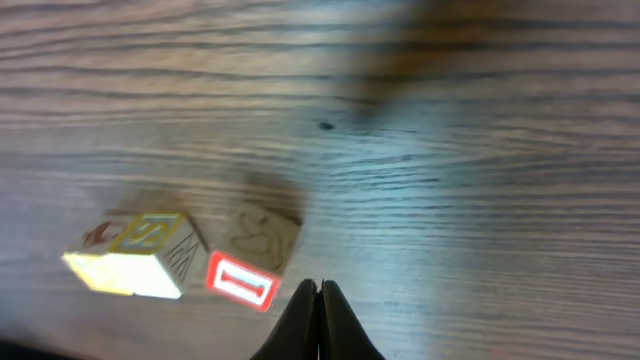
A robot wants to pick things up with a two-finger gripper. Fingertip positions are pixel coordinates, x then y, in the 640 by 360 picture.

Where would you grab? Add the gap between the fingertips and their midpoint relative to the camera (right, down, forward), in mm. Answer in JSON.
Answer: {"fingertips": [[210, 218], [313, 262]], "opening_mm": 52, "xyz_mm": [-25, 28, 149]}

